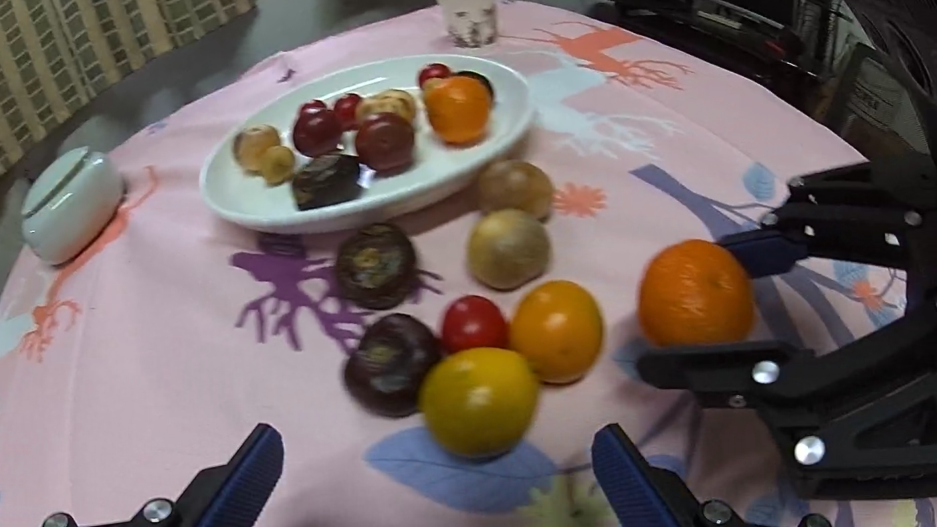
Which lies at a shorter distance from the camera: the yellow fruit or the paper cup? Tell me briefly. The closer one is the yellow fruit.
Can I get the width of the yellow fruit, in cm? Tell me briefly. Probably around 4.0 cm.
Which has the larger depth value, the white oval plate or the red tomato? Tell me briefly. The white oval plate is further away.
